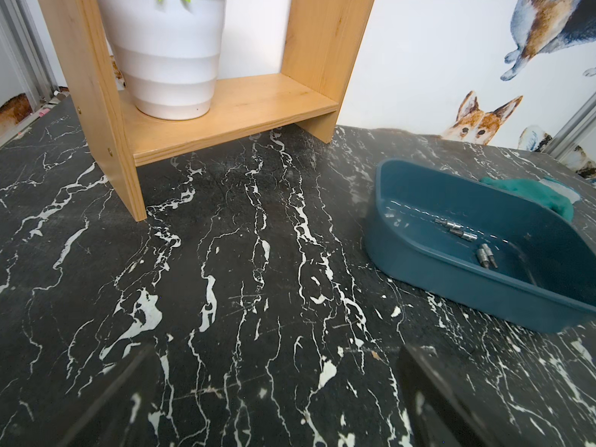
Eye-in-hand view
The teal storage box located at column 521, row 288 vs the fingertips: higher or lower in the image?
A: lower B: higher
B
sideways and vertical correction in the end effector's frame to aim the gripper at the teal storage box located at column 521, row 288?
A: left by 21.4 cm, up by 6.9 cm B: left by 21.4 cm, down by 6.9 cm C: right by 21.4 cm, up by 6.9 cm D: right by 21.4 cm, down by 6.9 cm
D
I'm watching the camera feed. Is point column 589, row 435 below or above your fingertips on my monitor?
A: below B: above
A
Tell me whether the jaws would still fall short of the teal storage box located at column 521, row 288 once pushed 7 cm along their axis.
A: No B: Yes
B
